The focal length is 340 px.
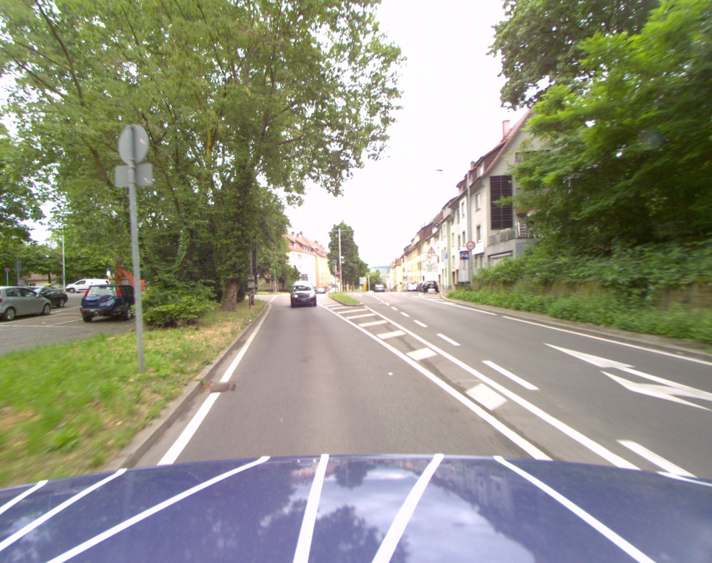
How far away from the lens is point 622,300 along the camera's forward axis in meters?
9.92

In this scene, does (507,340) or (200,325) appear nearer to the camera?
(507,340)

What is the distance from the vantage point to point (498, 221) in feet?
98.3

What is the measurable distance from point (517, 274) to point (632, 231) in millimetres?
4656

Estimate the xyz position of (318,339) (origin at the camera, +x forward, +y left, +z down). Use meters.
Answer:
(9.59, 1.16, 1.66)

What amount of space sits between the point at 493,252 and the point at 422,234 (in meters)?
42.1

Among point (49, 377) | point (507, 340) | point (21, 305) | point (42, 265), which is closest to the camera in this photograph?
point (49, 377)

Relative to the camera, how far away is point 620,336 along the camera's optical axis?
29.0 feet

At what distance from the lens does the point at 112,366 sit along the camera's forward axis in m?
5.60

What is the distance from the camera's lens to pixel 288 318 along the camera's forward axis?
49.8 ft

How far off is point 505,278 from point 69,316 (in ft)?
73.3

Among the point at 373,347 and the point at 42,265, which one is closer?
the point at 373,347

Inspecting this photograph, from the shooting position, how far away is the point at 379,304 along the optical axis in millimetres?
21092

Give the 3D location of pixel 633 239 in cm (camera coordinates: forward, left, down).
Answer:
(1316, -981, -148)

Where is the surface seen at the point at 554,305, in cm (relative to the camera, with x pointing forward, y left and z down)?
(1302, -710, 87)

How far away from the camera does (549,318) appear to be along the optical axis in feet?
40.3

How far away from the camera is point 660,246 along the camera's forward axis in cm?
1314

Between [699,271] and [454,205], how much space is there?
1302 inches

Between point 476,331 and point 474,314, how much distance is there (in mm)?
4504

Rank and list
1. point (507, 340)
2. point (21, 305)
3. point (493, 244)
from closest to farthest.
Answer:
point (507, 340)
point (21, 305)
point (493, 244)

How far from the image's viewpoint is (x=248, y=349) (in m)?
8.32

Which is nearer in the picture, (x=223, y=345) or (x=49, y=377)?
(x=49, y=377)

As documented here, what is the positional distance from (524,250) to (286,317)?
55.9 ft
